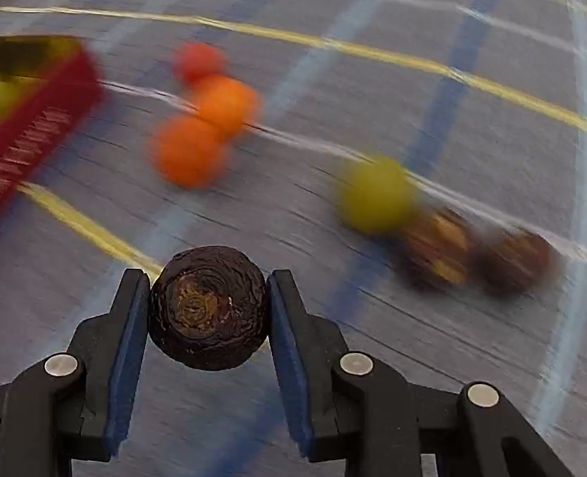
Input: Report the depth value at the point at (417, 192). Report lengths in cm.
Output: around 22cm
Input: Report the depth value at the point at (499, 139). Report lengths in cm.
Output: around 24cm
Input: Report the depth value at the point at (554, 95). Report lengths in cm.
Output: around 26cm
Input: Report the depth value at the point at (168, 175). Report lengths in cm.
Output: around 22cm
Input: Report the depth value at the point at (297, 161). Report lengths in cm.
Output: around 24cm
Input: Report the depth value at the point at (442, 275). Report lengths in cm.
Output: around 17cm
